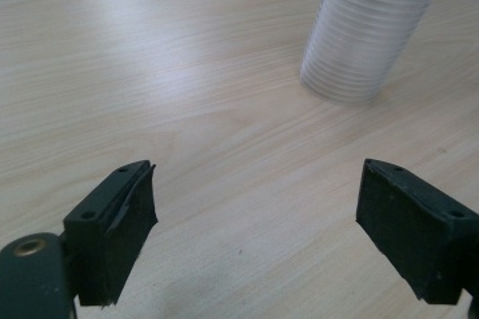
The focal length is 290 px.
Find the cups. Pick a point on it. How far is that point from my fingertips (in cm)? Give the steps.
Where the fingertips would meet: at (253, 178), depth ≈ 11.4 cm
Cups: at (362, 50), depth ≈ 20.2 cm
Forward = object depth - fingertip depth = 20.2 - 11.4 = 8.8 cm
Right of the fingertips ≈ 8.4 cm
Down from the fingertips ≈ -8.4 cm
Total distance = √(forward² + right² + down²) = √(8.8² + 8.4² + (-8.4)²) = 14.8 cm
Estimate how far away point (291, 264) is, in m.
0.151
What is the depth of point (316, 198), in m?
0.178
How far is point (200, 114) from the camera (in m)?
0.216
